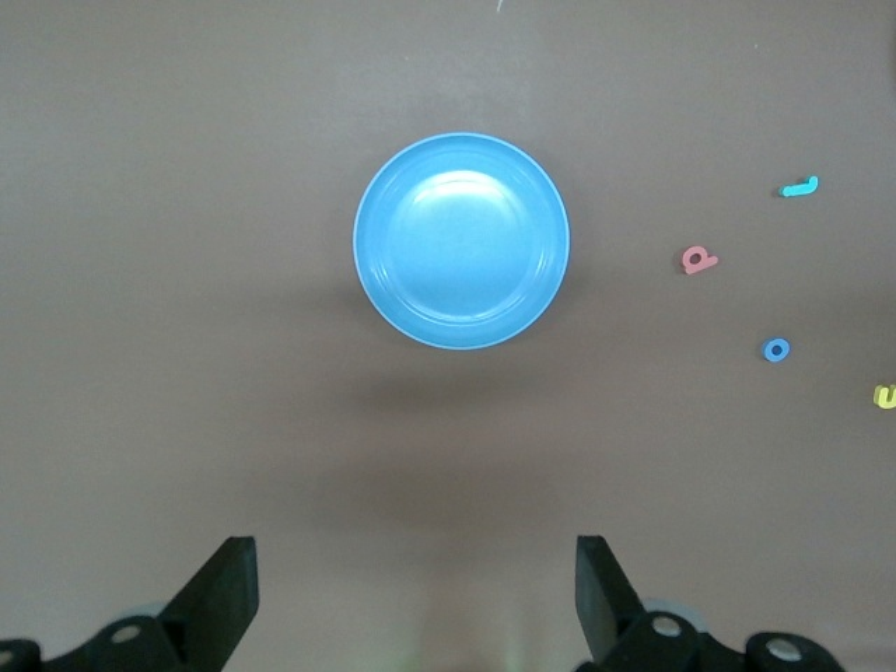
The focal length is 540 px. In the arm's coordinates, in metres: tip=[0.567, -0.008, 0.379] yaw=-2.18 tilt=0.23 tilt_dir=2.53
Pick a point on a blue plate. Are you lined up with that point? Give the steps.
Blue plate: pixel (461, 240)
Where the gripper would land: (441, 285)
Gap right in the picture ≈ 0.020 m
Gap up in the picture ≈ 0.042 m
Picture right, in the arm's axes = (cos(yaw), sin(yaw)) = (cos(-2.18), sin(-2.18)) = (-0.572, -0.820)
Picture up, in the arm's axes = (-sin(yaw), cos(yaw)) = (0.820, -0.572)
Move = gap right × picture right + gap up × picture up = 0.020 × (-0.572, -0.820) + 0.042 × (0.820, -0.572) = (0.023, -0.040) m
Target = tip + move = (0.567, -0.008) + (0.023, -0.040) = (0.590, -0.048) m
Distance to move = √(0.023² + (-0.040)²) = 0.046 m
Lined up (within 0.02 m)? 0.046 ≥ 0.02, so no
